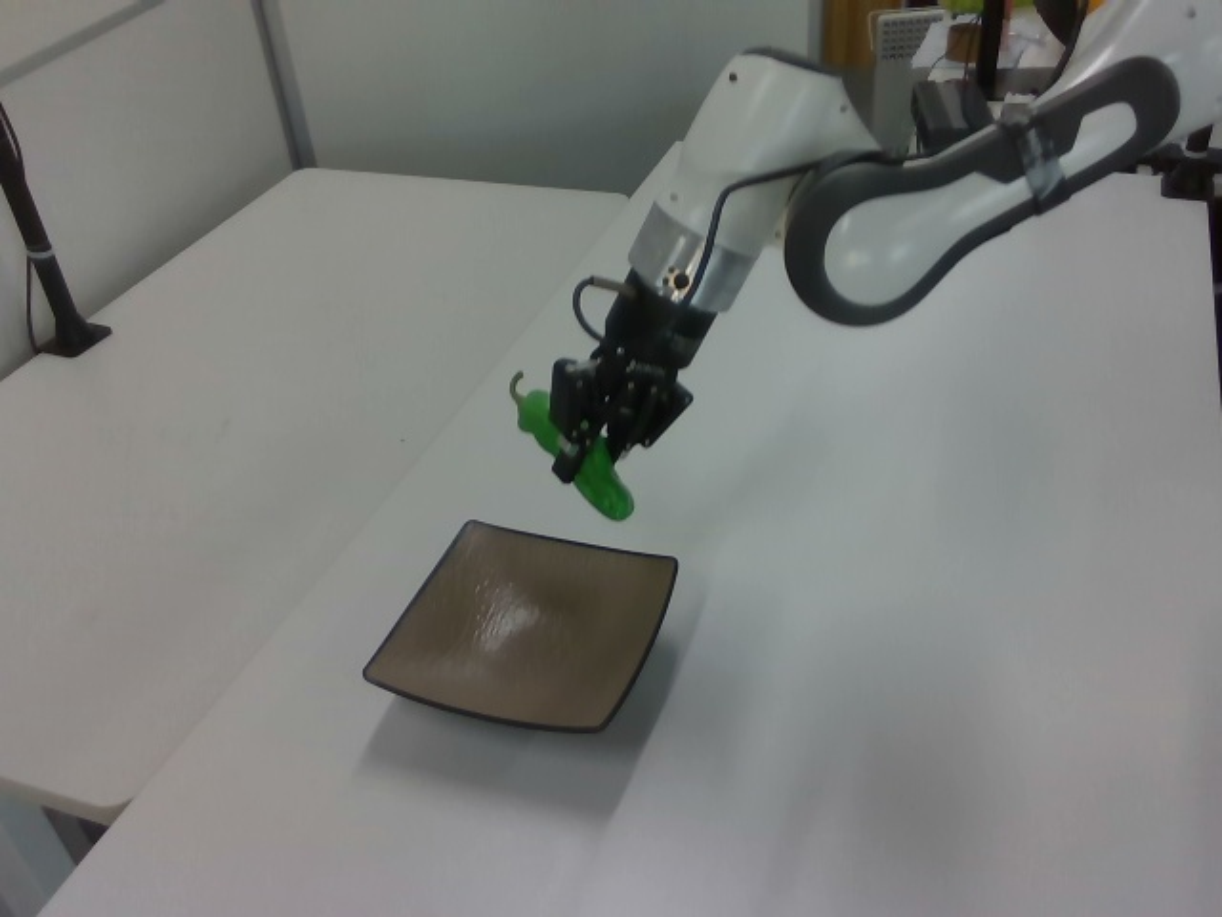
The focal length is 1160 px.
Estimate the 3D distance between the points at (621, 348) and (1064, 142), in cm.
33.1
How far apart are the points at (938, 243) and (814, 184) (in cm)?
9.5
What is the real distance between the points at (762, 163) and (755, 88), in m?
0.049
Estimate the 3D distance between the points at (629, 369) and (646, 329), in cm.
4.4
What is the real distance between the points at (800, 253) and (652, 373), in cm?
19.3
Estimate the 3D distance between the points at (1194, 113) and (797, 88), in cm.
25.4
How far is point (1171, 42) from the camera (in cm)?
72.9
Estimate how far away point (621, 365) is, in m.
0.884
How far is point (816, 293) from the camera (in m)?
0.758
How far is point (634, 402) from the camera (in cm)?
91.8
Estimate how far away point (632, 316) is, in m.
0.862
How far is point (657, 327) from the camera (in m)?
0.857
